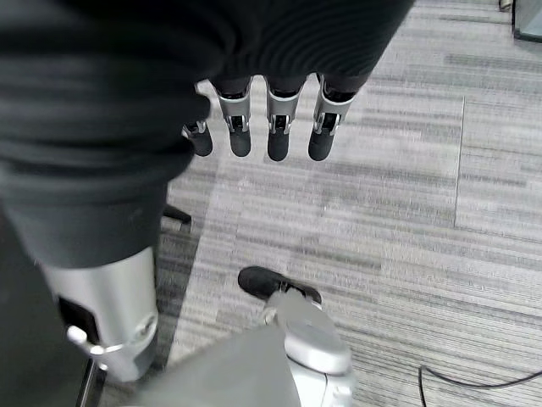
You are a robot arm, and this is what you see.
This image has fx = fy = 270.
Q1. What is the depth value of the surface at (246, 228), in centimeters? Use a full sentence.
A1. Seen from the camera, the surface at (246, 228) lies at a depth of 61.6 cm.

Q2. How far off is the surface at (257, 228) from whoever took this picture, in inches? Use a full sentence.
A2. Seen from the camera, the surface at (257, 228) lies at a depth of 24.0 in.

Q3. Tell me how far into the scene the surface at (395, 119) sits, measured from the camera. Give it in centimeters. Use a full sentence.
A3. Relative to the camera, the surface at (395, 119) sits at a depth of 60.3 cm.

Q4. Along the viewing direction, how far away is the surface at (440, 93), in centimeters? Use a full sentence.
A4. The z-distance from the camera to the surface at (440, 93) is 59.6 cm.

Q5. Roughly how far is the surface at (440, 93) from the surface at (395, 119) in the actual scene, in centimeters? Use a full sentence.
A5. Measured point to point, the surface at (440, 93) and the surface at (395, 119) are 11.4 cm apart.

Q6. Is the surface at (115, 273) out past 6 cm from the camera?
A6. Yes.

